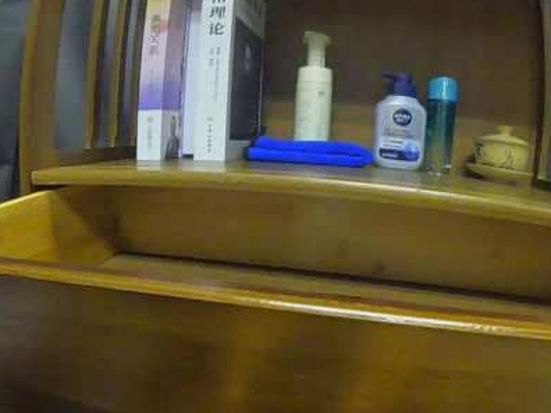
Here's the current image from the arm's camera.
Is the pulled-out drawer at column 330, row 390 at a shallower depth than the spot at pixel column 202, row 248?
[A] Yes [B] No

A

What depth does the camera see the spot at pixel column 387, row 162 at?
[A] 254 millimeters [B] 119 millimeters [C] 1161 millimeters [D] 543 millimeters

D

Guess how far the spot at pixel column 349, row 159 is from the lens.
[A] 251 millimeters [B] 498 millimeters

B

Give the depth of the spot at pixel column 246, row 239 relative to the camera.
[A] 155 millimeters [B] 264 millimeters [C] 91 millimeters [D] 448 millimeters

D

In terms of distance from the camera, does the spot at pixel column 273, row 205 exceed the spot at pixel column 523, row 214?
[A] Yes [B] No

A

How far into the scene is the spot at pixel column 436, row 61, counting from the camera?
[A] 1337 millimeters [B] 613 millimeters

B

